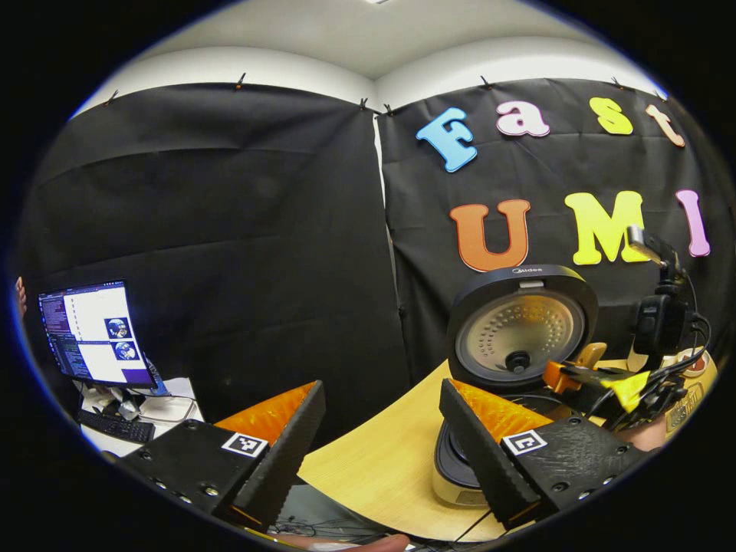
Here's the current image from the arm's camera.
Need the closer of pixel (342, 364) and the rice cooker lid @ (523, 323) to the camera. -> I'd say the rice cooker lid @ (523, 323).
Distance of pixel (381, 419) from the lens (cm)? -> I'd estimate 48.3 centimetres.
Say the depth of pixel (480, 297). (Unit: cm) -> Pixel (480, 297) sits about 25.9 centimetres away.
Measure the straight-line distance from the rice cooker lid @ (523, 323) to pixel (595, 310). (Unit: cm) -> Looks like 10.4 centimetres.
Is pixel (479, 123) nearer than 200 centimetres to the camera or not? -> Yes
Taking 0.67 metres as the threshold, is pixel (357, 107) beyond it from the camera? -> Yes
